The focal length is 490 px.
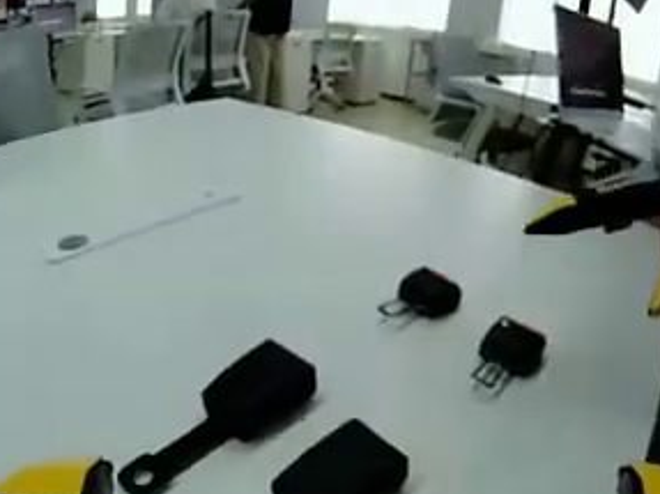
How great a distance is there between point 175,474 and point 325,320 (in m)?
0.196

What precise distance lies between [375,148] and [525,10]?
3.923m

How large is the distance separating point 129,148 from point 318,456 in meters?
0.708

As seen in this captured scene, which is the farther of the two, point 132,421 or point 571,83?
point 571,83

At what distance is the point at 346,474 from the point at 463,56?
115.48 inches

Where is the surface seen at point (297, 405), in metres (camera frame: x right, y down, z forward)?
(-0.023, 0.112, 0.331)

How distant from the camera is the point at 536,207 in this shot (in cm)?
69.2

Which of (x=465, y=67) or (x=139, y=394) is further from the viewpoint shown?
(x=465, y=67)

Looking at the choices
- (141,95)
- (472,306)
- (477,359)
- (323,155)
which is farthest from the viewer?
(141,95)

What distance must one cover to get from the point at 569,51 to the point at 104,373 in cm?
93.1

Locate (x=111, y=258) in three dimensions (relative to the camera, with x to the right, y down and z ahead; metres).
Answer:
(-0.231, 0.013, 0.478)

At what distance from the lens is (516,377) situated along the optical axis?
0.363m

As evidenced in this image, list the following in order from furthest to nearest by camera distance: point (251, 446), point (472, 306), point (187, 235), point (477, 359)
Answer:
point (187, 235), point (472, 306), point (477, 359), point (251, 446)

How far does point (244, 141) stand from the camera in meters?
0.864

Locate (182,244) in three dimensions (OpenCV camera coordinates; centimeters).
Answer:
(-16.2, -0.2, 51.8)

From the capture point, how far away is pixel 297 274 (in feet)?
1.580

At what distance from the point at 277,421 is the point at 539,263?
14.74 inches

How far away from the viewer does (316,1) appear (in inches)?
206.33

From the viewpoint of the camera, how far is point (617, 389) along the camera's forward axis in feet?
1.144

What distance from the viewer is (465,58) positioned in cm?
275.5

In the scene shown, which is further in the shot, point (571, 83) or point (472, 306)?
point (571, 83)

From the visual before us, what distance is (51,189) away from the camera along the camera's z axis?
2.036 ft

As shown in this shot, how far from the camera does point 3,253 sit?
18.10 inches
